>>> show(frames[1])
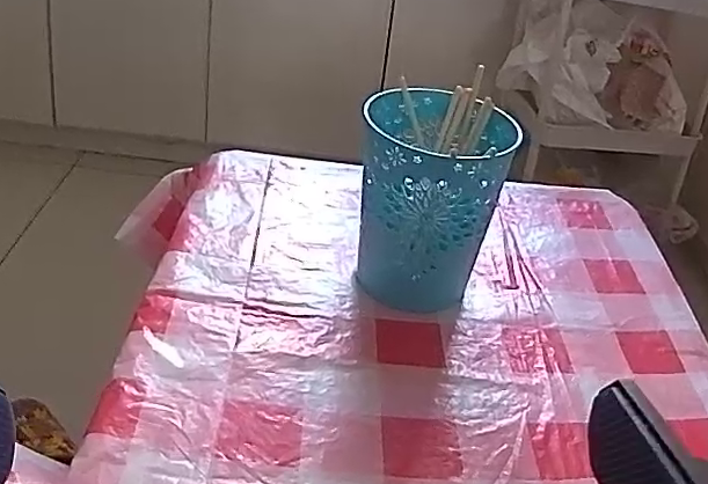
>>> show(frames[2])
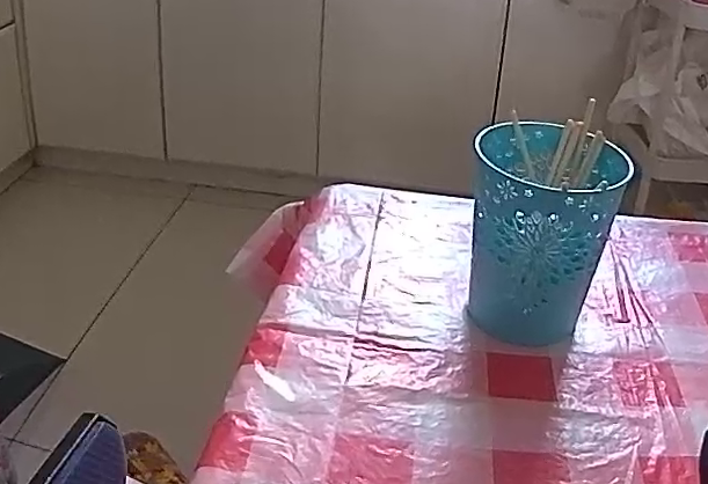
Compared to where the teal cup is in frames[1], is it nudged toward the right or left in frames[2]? right
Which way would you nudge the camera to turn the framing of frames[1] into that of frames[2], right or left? left
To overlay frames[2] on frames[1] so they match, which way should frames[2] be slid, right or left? left
